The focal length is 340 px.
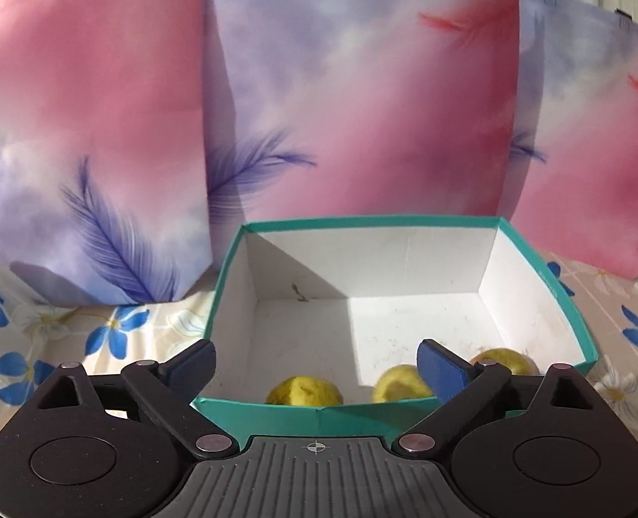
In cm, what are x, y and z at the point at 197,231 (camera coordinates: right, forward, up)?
(-14.1, 38.2, 3.2)

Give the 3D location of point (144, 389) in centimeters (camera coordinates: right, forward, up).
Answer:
(-4.6, 7.8, -3.4)

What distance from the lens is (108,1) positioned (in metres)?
0.235

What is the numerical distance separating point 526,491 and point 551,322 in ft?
0.898

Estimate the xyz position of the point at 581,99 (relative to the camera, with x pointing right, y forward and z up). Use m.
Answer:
(0.376, 0.345, 0.227)

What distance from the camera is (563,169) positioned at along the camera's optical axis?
0.408 meters

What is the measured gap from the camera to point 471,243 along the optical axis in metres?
0.361

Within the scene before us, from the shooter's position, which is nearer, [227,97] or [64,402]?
[64,402]

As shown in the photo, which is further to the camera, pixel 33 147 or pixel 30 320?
pixel 30 320

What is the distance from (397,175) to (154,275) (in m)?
0.314

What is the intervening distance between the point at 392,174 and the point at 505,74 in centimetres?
19.9

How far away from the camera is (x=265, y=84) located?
1.087 ft

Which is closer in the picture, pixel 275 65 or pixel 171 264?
pixel 275 65

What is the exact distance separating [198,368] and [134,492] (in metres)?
0.075

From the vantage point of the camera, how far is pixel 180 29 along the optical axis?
28.0 cm

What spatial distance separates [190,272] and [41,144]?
0.817ft

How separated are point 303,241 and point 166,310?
0.627ft

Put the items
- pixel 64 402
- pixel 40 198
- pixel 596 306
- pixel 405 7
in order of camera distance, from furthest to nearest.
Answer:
1. pixel 596 306
2. pixel 40 198
3. pixel 405 7
4. pixel 64 402

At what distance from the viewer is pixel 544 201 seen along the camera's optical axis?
44.4 cm

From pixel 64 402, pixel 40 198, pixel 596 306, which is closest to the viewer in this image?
pixel 64 402

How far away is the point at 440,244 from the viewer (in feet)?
1.193

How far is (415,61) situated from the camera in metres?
0.316

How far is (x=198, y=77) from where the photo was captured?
0.310 m
